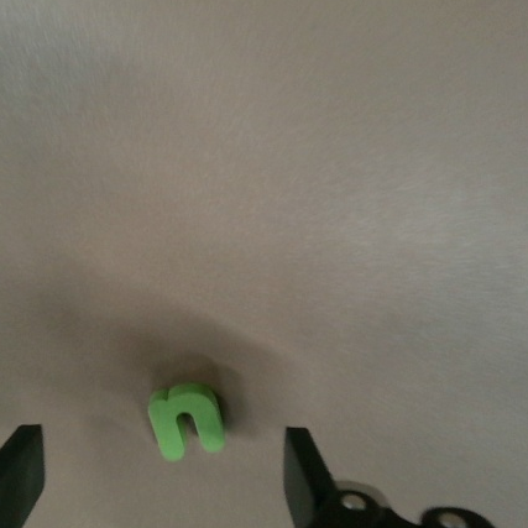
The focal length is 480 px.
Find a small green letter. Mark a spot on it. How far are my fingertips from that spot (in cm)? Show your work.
Where the fingertips would meet: pixel (163, 459), depth: about 16.4 cm
Small green letter: pixel (195, 400), depth: about 15.9 cm
Ahead = object depth - fingertip depth = 15.9 - 16.4 = -0.5 cm
Right of the fingertips: about 1.1 cm
Down from the fingertips: about -2.2 cm
Distance = sqrt(ahead^2 + right^2 + down^2) = sqrt((-0.5)^2 + 1.1^2 + (-2.2)^2) = 2.5 cm
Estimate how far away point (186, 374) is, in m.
0.17
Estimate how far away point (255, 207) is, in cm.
15.2
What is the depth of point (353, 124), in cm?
14.6
